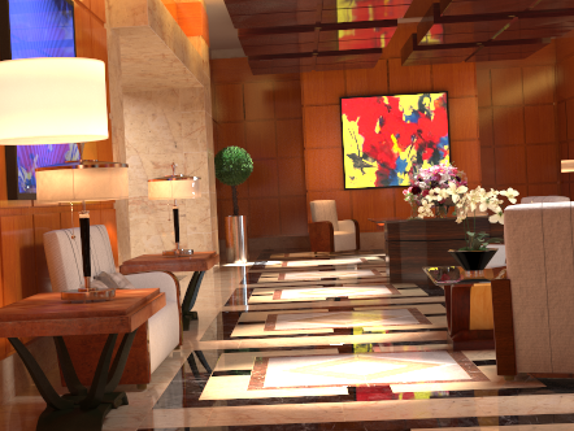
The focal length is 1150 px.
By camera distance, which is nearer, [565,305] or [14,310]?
[14,310]

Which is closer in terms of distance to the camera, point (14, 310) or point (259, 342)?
point (14, 310)

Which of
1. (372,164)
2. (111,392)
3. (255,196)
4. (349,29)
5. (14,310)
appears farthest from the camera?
(255,196)

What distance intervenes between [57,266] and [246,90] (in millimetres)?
17380

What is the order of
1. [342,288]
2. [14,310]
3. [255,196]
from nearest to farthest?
[14,310], [342,288], [255,196]

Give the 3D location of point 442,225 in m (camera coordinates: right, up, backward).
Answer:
(1.72, -0.11, -12.95)

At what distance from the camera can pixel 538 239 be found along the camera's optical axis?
6152 mm

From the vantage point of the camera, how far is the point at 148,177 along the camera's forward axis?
1688 centimetres

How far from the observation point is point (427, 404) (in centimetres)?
578

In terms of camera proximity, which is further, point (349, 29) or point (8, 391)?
point (349, 29)

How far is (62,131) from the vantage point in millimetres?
2756

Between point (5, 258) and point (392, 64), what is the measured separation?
15.9 meters

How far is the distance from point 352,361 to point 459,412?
185cm

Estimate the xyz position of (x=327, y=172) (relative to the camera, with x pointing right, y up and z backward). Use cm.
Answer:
(75, 81, -2157)

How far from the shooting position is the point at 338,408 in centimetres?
577

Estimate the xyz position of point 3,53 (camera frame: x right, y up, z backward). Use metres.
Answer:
(-1.60, 0.91, -6.39)

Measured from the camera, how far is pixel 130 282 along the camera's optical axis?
7921 mm

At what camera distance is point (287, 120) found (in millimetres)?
23747

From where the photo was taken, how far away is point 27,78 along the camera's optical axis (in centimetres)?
274

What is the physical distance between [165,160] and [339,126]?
5492mm

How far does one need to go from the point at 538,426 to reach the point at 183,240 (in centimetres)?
1205

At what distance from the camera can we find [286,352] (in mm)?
7917

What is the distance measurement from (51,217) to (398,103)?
14.5m
